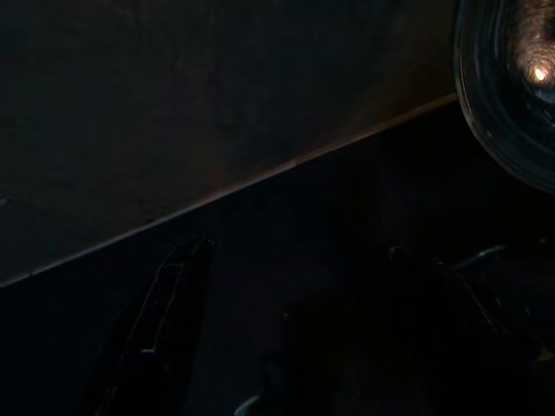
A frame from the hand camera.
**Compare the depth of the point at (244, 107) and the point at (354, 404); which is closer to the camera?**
the point at (244, 107)

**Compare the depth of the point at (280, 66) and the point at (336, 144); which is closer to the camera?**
the point at (280, 66)

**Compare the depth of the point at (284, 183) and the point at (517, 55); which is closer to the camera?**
the point at (517, 55)

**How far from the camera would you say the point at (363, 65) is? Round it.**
~46 cm

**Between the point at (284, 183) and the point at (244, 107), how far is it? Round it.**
~33 cm

